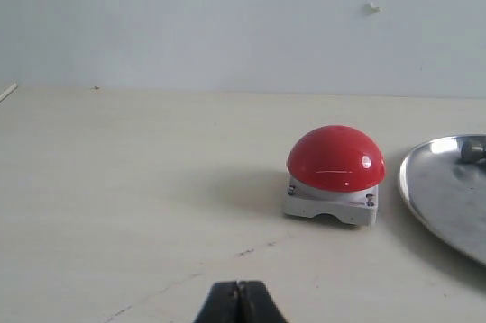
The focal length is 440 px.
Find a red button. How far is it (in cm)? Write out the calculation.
Pixel: (335, 157)
Edge pixels: (290, 155), (383, 161)
Span in the image = √((383 - 290)² + (161 - 155)²) = 93 px
Physical span ≈ 7.6 cm
Depth = focal length · physical span / span in the image = 440 · 7.6 / 93 = 36.0 cm
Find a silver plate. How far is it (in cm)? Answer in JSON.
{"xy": [460, 200], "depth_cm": 43.6}
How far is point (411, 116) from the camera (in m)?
0.609
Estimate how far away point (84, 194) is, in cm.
44.8
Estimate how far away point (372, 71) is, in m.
0.634
